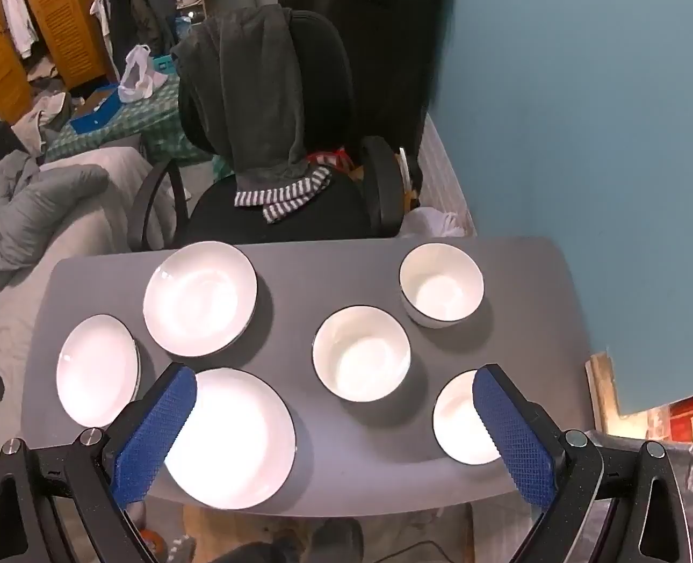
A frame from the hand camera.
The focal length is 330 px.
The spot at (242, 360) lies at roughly 0.41 meters from the camera.
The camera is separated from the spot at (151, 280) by 0.41 meters.
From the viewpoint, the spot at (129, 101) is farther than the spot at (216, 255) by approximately 0.78 meters.
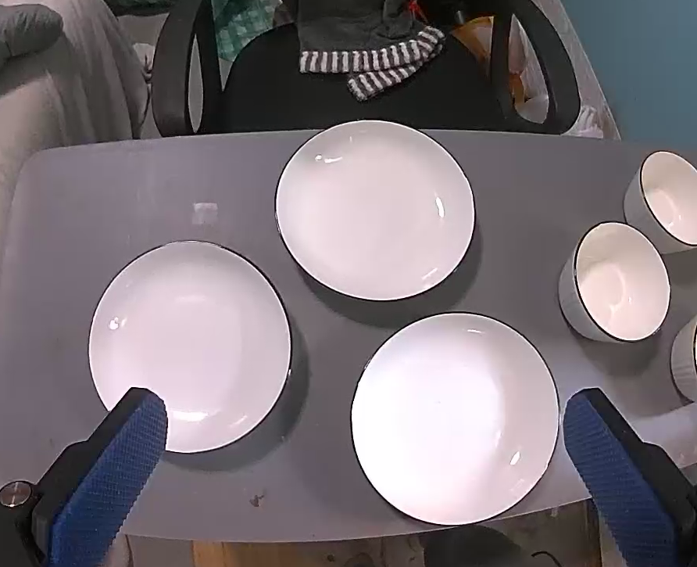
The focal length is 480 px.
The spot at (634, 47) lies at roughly 0.70 meters from the camera.
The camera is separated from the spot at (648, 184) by 0.43 meters.
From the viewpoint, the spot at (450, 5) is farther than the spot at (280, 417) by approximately 0.69 meters.
